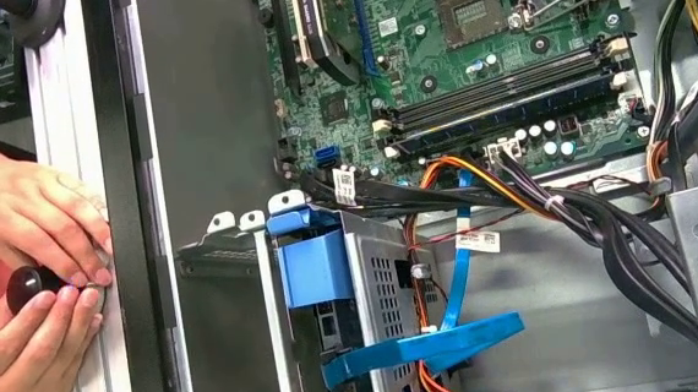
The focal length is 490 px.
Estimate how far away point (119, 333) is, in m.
0.448
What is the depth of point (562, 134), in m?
0.295
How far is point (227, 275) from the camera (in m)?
0.282
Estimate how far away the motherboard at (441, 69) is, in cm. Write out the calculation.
True span ≈ 25.8 cm
Edges: (271, 69), (633, 69)
Span in the image = 633 - 271 = 362 px
Depth = focal length × true span / span in the image = 490 × 25.8 / 362 = 34.9 cm
